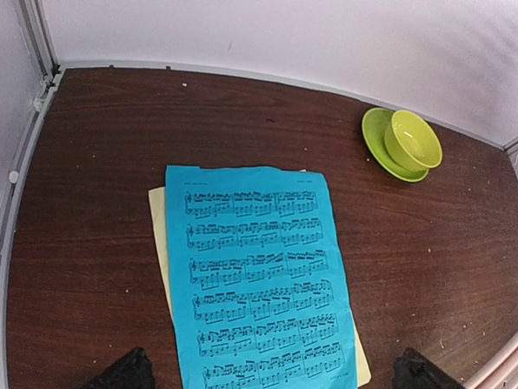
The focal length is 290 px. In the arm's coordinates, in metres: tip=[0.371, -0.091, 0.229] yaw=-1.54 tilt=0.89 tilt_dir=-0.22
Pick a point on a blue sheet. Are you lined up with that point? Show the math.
Blue sheet: pixel (264, 328)
Where the gripper would land if it went straight down: (212, 349)
Offset right in the picture ≈ 0.057 m
Offset up in the picture ≈ 0.025 m
Picture right, in the arm's axes = (cos(yaw), sin(yaw)) = (cos(-1.54), sin(-1.54)) = (0.031, -1.000)
Picture up, in the arm's axes = (-sin(yaw), cos(yaw)) = (1.000, 0.031)
Move = offset right × picture right + offset up × picture up = 0.057 × (0.031, -1.000) + 0.025 × (1.000, 0.031) = (0.027, -0.056) m
Target = tip + move = (0.371, -0.091) + (0.027, -0.056) = (0.398, -0.147) m
Length of the move = √(0.027² + (-0.056)²) = 0.062 m
Lined up (within 0.02 m)? 0.062 ≥ 0.02, so no
